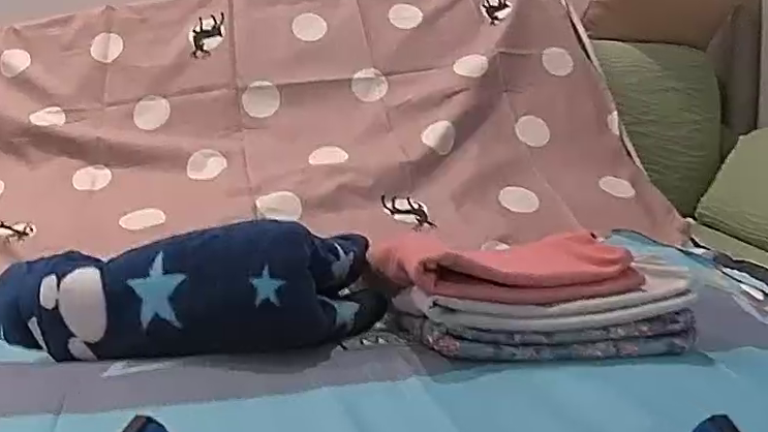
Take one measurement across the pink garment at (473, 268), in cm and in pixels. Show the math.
Physical size ≈ 21.2 cm
Edge pixels: (374, 270), (634, 266)
Apparent size = √((634 − 374)² + (270 − 266)²) = 260 px
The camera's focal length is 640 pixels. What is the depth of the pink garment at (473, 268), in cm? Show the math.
Depth = focal length × physical size / apparent size = 640 × 21.2 / 260 = 52.2 cm
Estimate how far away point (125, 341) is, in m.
0.463
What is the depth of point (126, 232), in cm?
81.8
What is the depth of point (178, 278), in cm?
45.4
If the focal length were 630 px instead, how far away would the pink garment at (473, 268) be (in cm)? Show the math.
Depth = focal length × physical size / apparent size = 630 × 21.2 / 260 = 51.4 cm
